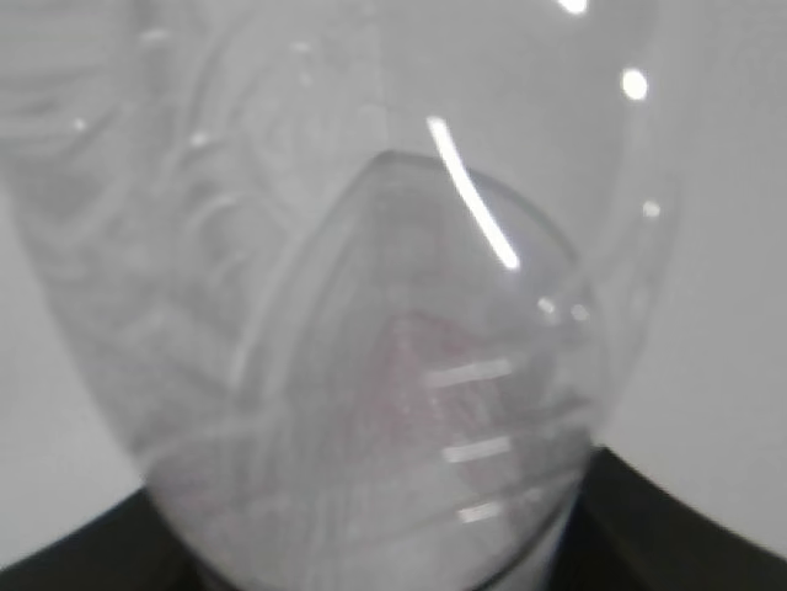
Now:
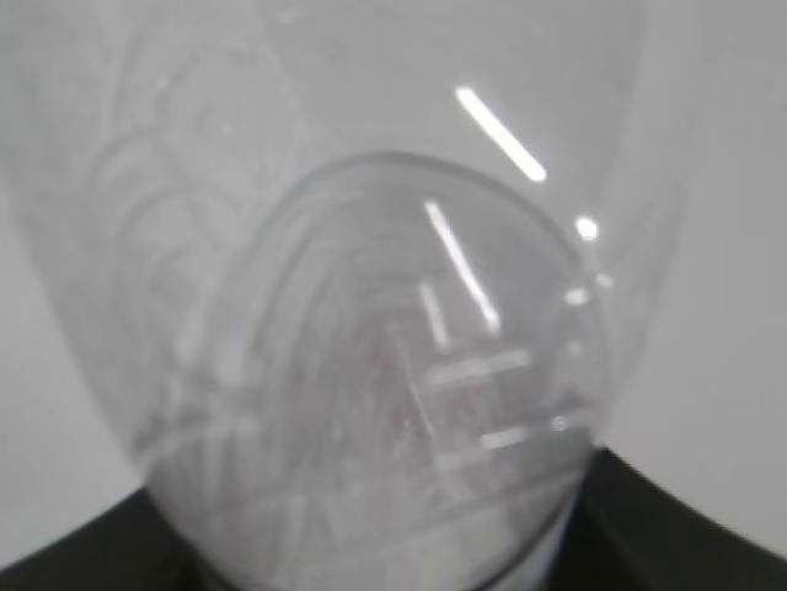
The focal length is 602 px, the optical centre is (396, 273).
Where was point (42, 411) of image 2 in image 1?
out of view
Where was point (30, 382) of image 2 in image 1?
out of view
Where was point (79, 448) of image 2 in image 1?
[15, 378]
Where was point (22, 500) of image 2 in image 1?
out of view
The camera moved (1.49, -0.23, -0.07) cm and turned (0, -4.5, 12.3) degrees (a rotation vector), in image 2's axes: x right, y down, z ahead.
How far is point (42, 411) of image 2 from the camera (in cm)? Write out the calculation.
Match in image 1: out of view, so can't triangulate
Depth by eye ≈ 29.3 cm
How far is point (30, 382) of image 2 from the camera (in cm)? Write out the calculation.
Match in image 1: out of view, so can't triangulate
Depth by eye ≈ 28.9 cm
